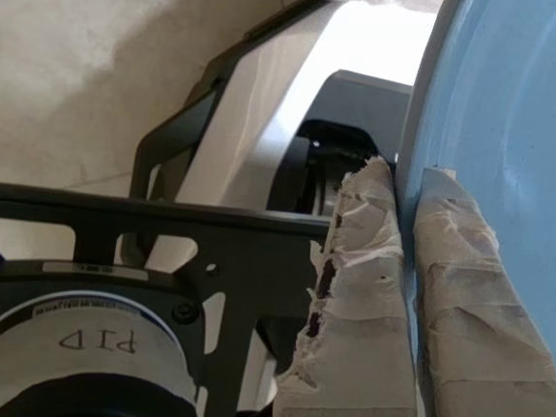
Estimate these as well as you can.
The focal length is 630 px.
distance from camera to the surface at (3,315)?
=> About 25.6 cm.
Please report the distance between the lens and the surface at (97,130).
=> About 86.0 cm.
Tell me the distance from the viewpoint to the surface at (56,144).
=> About 85.8 cm.
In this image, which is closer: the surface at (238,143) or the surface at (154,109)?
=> The surface at (238,143).
